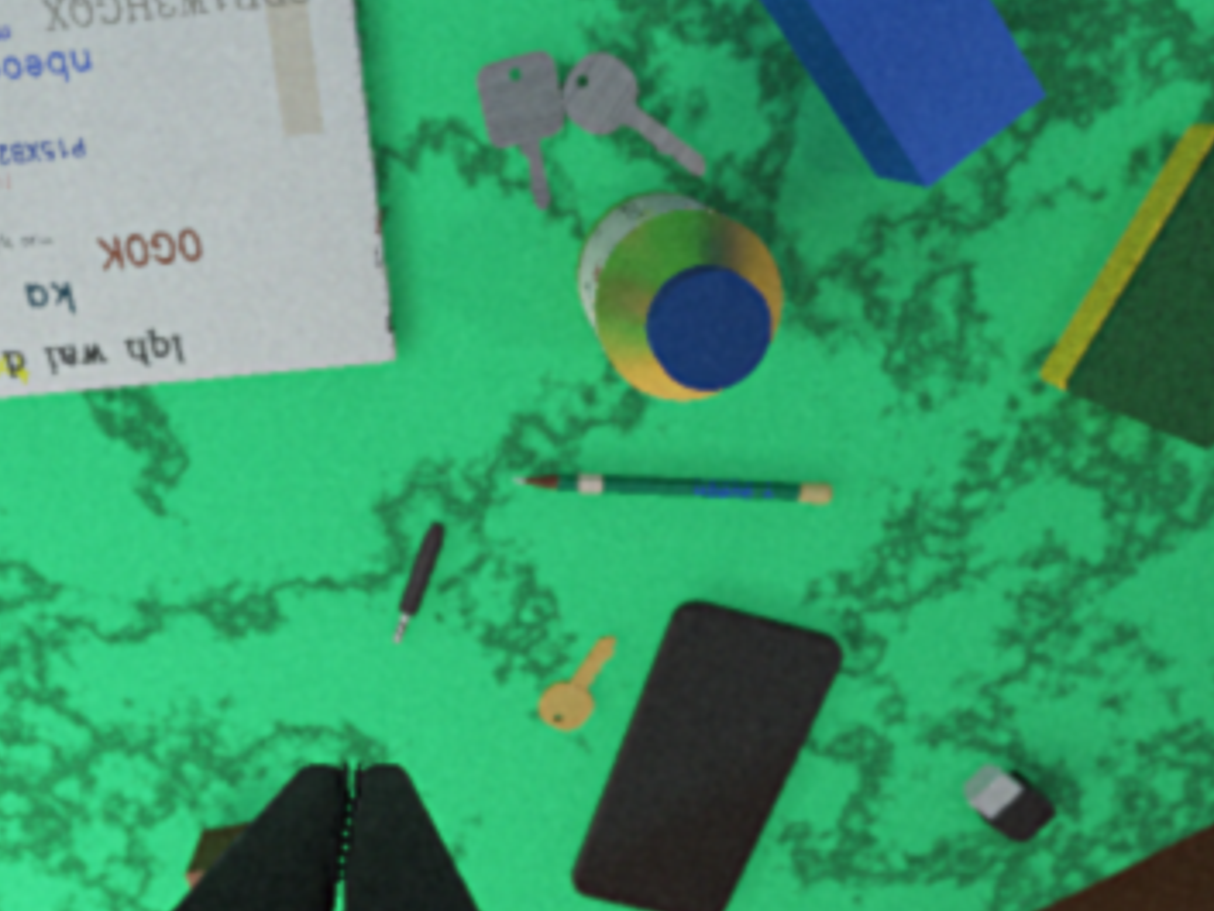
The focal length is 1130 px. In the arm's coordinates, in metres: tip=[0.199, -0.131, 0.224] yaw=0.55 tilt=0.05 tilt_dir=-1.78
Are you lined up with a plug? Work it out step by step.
Plug: pixel (421, 575)
Spot straight below the gripper: (439, 321)
Gap right in the image ≈ -0.006 m
Gap up in the image ≈ -0.092 m
Image right, in the arm's axes = (cos(yaw), sin(yaw)) = (cos(0.55), sin(0.55)) = (0.853, 0.523)
Image up, in the arm's axes = (-sin(yaw), cos(yaw)) = (-0.523, 0.853)
Move = gap right × image right + gap up × image up = -0.006 × (0.853, 0.523) + (-0.092) × (-0.523, 0.853) = (0.043, -0.082) m
Goal = tip + move = (0.199, -0.131) + (0.043, -0.082) = (0.242, -0.213) m
Length of the move = √(0.043² + (-0.082)²) = 0.093 m
Lined up (within 0.02 m)? 0.093 ≥ 0.02, so no
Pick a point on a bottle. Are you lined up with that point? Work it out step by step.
Bottle: pixel (679, 293)
Spot straight below the gripper: (439, 321)
Gap right in the image ≈ 0.063 m
Gap up in the image ≈ 0.027 m
Image right, in the arm's axes = (cos(yaw), sin(yaw)) = (cos(0.55), sin(0.55)) = (0.853, 0.523)
Image up, in the arm's axes = (-sin(yaw), cos(yaw)) = (-0.523, 0.853)
Move = gap right × image right + gap up × image up = 0.063 × (0.853, 0.523) + 0.027 × (-0.523, 0.853) = (0.040, 0.056) m
Goal = tip + move = (0.199, -0.131) + (0.040, 0.056) = (0.239, -0.075) m
Length of the move = √(0.040² + 0.056²) = 0.069 m
Lined up (within 0.02 m)? 0.069 ≥ 0.02, so no
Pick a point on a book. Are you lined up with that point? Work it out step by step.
Book: pixel (111, 77)
Spot straight below the gripper: (439, 321)
Gap right in the image ≈ -0.101 m
Gap up in the image ≈ 0.076 m
Image right, in the arm's axes = (cos(yaw), sin(yaw)) = (cos(0.55), sin(0.55)) = (0.853, 0.523)
Image up, in the arm's axes = (-sin(yaw), cos(yaw)) = (-0.523, 0.853)
Move = gap right × image right + gap up × image up = -0.101 × (0.853, 0.523) + 0.076 × (-0.523, 0.853) = (-0.126, 0.012) m
Goal = tip + move = (0.199, -0.131) + (-0.126, 0.012) = (0.073, -0.119) m
Length of the move = √((-0.126)² + 0.012²) = 0.127 m
Lined up (within 0.02 m)? 0.127 ≥ 0.02, so no
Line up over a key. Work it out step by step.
Key: pixel (524, 111)
Spot straight below the gripper: (439, 321)
Gap right in the image ≈ 0.028 m
Gap up in the image ≈ 0.067 m
Image right, in the arm's axes = (cos(yaw), sin(yaw)) = (cos(0.55), sin(0.55)) = (0.853, 0.523)
Image up, in the arm's axes = (-sin(yaw), cos(yaw)) = (-0.523, 0.853)
Move = gap right × image right + gap up × image up = 0.028 × (0.853, 0.523) + 0.067 × (-0.523, 0.853) = (-0.011, 0.072) m
Goal = tip + move = (0.199, -0.131) + (-0.011, 0.072) = (0.188, -0.059) m
Length of the move = √((-0.011)² + 0.072²) = 0.073 m
Lined up already (within 0.02 m)? 0.073 ≥ 0.02, so no
